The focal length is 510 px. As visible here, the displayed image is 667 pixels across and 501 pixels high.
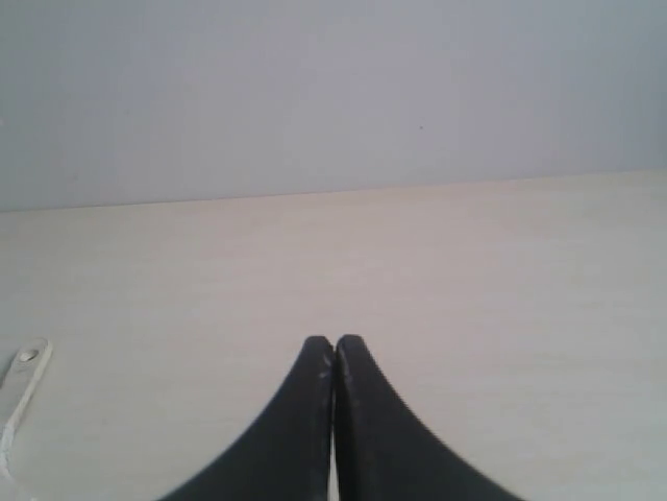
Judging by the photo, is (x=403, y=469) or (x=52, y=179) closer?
(x=403, y=469)

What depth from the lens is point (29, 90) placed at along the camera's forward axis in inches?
24.66

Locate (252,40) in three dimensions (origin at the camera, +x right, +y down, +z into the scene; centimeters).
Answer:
(-9.1, -21.8, 59.2)

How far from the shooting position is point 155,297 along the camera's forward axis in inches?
19.78

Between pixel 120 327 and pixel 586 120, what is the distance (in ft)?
1.903

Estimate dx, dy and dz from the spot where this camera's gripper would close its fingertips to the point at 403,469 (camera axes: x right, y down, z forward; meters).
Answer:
(0.010, -0.001, -0.052)

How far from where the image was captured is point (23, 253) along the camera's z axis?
0.600m

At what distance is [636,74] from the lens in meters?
0.612

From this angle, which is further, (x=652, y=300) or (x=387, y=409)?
(x=652, y=300)

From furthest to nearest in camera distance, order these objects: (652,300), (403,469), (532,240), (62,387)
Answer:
(532,240), (652,300), (62,387), (403,469)

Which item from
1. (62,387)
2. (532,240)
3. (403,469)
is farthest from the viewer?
(532,240)

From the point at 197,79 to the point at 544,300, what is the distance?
17.87 inches

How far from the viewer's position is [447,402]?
1.203 ft

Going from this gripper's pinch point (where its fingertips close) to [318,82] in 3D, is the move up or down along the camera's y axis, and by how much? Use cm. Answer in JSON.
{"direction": "up", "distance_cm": 20.9}

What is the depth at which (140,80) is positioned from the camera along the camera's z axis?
2.031ft

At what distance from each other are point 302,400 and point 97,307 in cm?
46.5

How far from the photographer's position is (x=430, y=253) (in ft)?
1.779

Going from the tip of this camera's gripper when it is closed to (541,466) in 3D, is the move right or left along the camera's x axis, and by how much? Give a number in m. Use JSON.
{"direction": "right", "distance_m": 0.130}

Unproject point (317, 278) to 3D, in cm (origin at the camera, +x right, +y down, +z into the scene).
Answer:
(-1.5, 4.7, 51.3)

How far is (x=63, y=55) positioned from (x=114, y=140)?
4.35 inches

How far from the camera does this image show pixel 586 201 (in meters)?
0.620

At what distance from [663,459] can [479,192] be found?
39.3 centimetres

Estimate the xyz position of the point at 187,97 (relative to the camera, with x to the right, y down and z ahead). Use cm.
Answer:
(-17.7, -16.2, 63.0)

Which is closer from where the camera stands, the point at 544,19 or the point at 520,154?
the point at 544,19

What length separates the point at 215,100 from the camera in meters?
0.631

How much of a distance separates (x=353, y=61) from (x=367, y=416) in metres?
0.570

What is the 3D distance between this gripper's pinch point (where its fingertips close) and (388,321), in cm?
33.4
